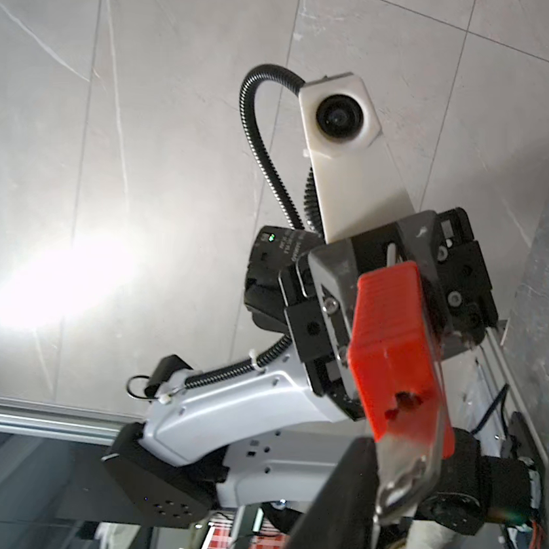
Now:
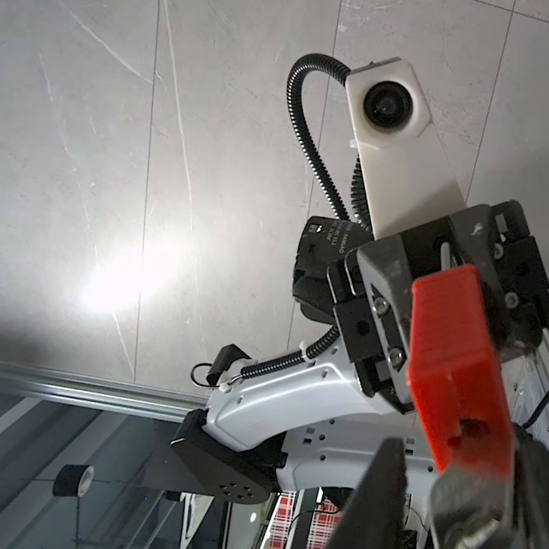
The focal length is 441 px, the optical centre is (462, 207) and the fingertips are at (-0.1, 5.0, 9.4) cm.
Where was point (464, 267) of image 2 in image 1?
[406, 263]
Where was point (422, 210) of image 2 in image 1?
[373, 216]
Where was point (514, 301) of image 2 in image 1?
[457, 300]
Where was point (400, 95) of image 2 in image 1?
[352, 108]
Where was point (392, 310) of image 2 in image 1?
[340, 307]
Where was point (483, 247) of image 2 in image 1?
[427, 249]
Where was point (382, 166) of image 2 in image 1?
[333, 174]
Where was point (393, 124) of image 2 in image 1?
[344, 134]
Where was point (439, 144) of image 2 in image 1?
[389, 155]
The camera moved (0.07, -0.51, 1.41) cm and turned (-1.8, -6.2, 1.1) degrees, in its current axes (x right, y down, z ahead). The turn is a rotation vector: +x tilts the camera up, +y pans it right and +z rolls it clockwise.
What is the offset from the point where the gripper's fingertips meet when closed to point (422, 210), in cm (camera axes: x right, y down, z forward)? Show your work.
Match in image 1: (373, 216)
Lens distortion: small
With the camera's turn undone = (373, 216) rotated by (1.8, 6.2, -1.1) degrees = (422, 203)
Parallax in y = 203 − 210 = -7 px, too small to triangulate
Depth by eye ≈ 21.2 cm
Right of the camera = (x − centre x) × depth / focal length = (422 − 462) × 21.2 / 441 = -1.9 cm
Down from the camera = (y − centre y) × depth / focal length = (210 − 207) × 21.2 / 441 = 0.1 cm
Offset = (right, down, depth) − fingertips = (-1.9, 0.1, 21.2) − (-0.1, 5.0, 9.4) = (-1.8, -4.9, 11.8) cm
Would the fingertips close on that exact spot? no
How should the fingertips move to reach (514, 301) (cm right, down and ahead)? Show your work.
Match in image 1: (457, 300)
Lens distortion: small, but non-square pixels can throw off triangulation
Depth by eye ≈ 20.1 cm
Right of the camera ≈ 2.4 cm
Down from the camera ≈ 4.0 cm
Offset = (right, down, depth) − fingertips = (2.4, 4.0, 20.1) − (-0.1, 5.0, 9.4) = (2.5, -1.0, 10.7) cm
Would the fingertips close on that exact spot? no
